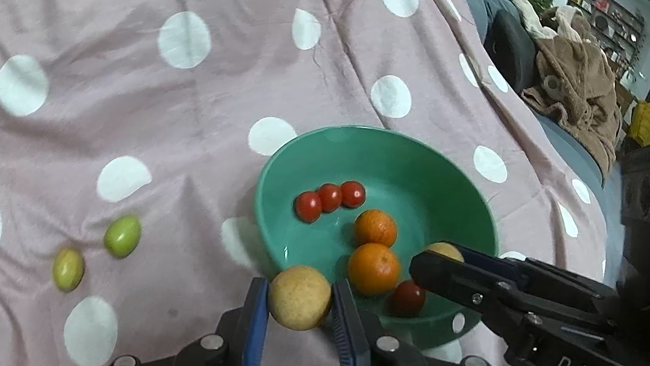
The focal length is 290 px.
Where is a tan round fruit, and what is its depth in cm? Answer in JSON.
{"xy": [300, 304], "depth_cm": 10.3}
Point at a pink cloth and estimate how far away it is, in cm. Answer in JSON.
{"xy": [188, 103], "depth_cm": 32.3}
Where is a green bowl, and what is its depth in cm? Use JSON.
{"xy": [455, 189], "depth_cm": 26.5}
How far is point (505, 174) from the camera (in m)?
0.387
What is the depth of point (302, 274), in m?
0.111
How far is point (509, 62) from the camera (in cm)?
69.8
